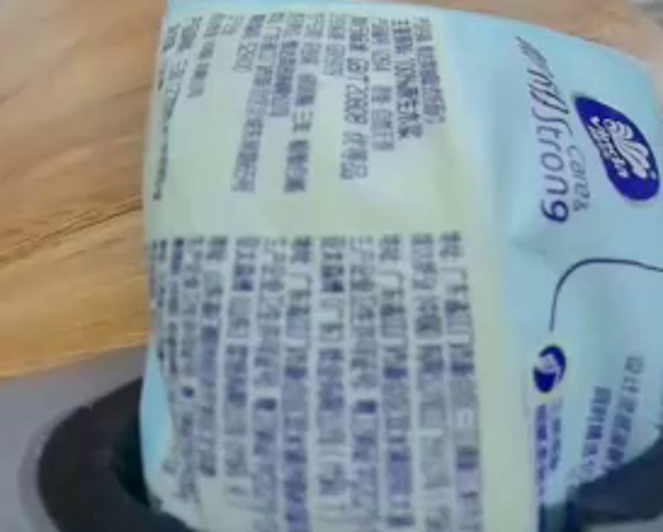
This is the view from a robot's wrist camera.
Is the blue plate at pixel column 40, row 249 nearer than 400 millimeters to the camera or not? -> not in view
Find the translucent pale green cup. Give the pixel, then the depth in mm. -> not in this picture
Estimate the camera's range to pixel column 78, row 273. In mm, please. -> 233
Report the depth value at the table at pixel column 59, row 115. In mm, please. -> 281
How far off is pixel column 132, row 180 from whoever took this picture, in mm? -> 249
